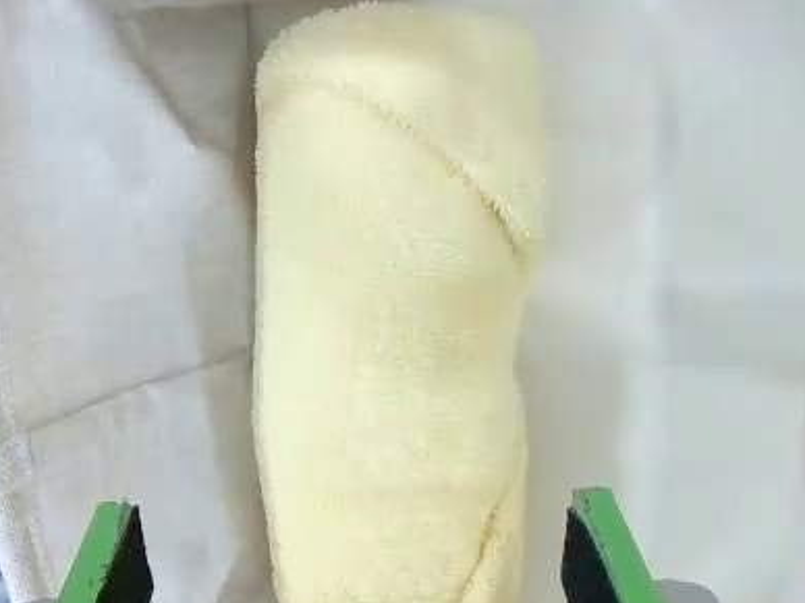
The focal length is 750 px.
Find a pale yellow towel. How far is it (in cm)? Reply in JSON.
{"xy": [399, 359], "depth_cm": 18.7}
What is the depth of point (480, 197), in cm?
17.5
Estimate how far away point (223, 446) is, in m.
0.244
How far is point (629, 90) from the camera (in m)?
0.208
